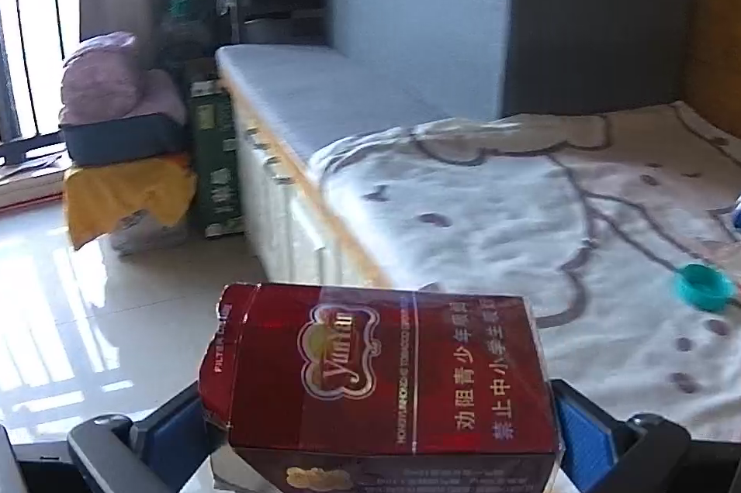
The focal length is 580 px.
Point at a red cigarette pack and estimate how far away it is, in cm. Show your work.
Pixel: (381, 387)
Edges: (198, 386), (553, 405)
Apparent span = √((553 - 198)² + (405 - 386)²) = 356 px
True span ≈ 7.9 cm
Distance from the camera = focal length · true span / apparent span = 580 · 7.9 / 356 = 12.9 cm
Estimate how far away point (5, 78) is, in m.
1.63
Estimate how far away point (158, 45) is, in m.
1.57
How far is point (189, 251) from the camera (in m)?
1.53
